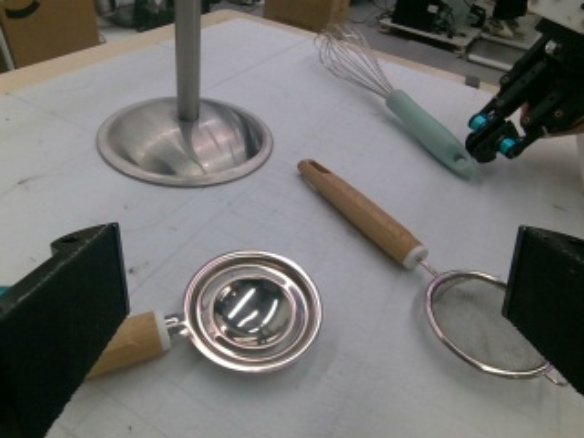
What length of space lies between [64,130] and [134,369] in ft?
0.770

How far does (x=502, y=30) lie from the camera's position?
129.20 inches

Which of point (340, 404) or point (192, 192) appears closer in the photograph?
point (340, 404)

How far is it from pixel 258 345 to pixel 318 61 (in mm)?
443

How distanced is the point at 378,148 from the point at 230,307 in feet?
0.788

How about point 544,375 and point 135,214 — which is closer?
point 544,375

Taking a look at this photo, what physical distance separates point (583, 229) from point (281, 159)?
252mm

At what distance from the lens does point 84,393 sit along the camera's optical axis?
167 mm

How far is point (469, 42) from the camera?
2903mm

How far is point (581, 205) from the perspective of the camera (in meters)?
0.357

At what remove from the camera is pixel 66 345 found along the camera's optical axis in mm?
67

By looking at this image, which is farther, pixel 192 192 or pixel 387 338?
pixel 192 192

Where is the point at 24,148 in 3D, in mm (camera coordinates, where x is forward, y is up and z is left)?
(295, 54, 207)

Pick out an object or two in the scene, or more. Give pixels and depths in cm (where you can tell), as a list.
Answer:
- wooden handle (358, 214): 27.4 cm
- mesh strainer (479, 323)
- small steel slotted spoon (254, 311): 20.0 cm

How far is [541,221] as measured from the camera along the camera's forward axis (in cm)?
32.8

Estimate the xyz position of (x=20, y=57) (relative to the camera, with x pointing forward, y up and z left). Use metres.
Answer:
(1.425, 0.608, 1.018)

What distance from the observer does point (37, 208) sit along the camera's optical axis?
0.248 metres

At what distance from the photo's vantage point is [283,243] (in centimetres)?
26.1
